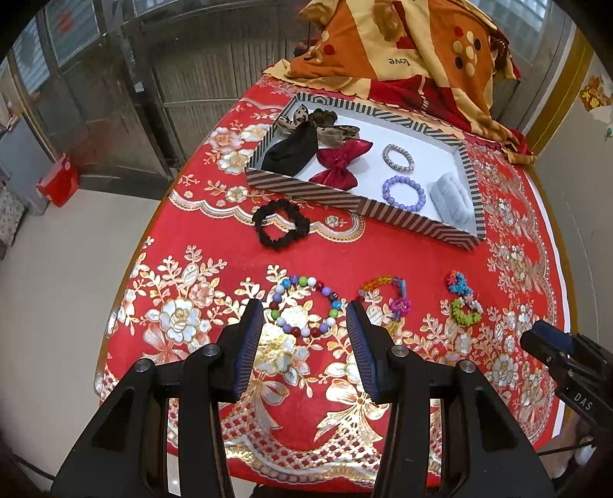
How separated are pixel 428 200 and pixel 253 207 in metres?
0.25

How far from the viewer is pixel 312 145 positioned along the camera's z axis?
1.020 ft

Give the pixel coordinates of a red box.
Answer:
(58, 180)

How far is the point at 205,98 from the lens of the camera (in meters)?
0.80

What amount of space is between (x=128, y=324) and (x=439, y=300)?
14.49 inches

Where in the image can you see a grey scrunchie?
[450, 199]

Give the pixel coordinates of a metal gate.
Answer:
(153, 77)

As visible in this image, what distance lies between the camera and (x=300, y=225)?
0.882ft

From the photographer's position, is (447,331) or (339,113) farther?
(339,113)

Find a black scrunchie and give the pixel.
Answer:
(281,224)

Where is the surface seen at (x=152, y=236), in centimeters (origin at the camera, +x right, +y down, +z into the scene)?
(-19.1, -1.9, 25.5)

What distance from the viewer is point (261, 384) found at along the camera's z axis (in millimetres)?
202

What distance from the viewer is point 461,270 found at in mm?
266

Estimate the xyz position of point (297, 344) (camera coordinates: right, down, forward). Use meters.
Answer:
(-0.006, 0.093, 0.222)

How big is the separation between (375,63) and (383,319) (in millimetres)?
574

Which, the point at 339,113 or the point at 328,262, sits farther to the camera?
the point at 339,113

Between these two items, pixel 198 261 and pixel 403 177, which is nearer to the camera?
pixel 198 261

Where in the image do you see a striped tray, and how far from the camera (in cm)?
(337, 195), 27.0 cm

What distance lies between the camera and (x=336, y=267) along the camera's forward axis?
10.24 inches

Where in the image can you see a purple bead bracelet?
[403, 192]

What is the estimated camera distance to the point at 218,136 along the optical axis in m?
0.34

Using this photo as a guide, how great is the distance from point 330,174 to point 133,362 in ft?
1.10

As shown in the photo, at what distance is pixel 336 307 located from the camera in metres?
0.23
